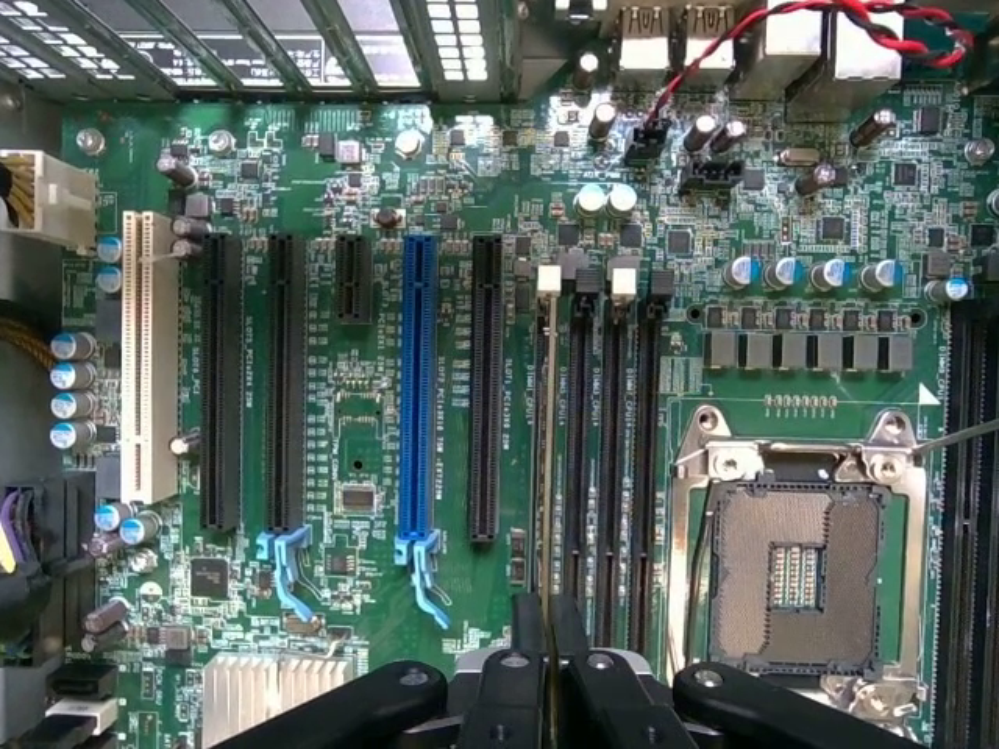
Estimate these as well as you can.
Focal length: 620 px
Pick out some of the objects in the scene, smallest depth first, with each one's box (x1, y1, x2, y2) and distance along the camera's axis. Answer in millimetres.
silver capacitor: [709, 120, 748, 154], 174 mm
silver capacitor: [682, 114, 718, 153], 174 mm
silver capacitor: [588, 101, 617, 142], 176 mm
black expansion slot: [627, 270, 673, 655], 178 mm
silver capacitor: [859, 259, 898, 293], 178 mm
silver capacitor: [809, 257, 846, 292], 178 mm
white expansion slot: [120, 211, 180, 504], 178 mm
silver capacitor: [763, 257, 798, 290], 179 mm
silver capacitor: [723, 256, 752, 290], 180 mm
blue expansion slot: [395, 236, 450, 629], 182 mm
black expansion slot: [265, 234, 308, 534], 183 mm
black expansion slot: [200, 234, 244, 532], 184 mm
black expansion slot: [334, 234, 373, 325], 184 mm
silver capacitor: [156, 154, 197, 187], 185 mm
black expansion slot: [933, 298, 999, 749], 186 mm
green motherboard: [62, 83, 999, 749], 187 mm
black expansion slot: [467, 236, 504, 545], 187 mm
black memory slot: [593, 301, 629, 648], 188 mm
black memory slot: [562, 293, 596, 609], 189 mm
silver capacitor: [83, 596, 131, 634], 193 mm

